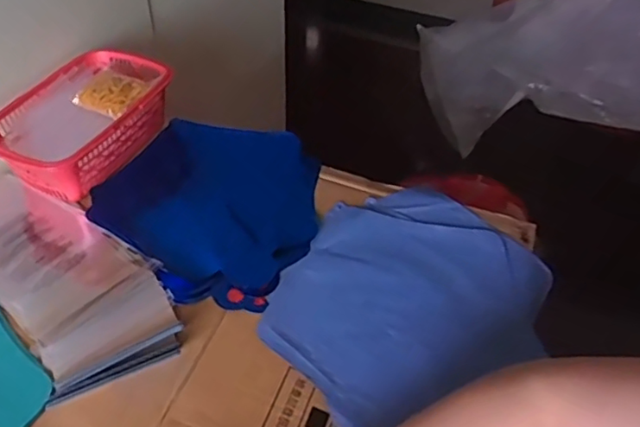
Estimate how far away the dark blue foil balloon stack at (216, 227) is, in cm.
64.8
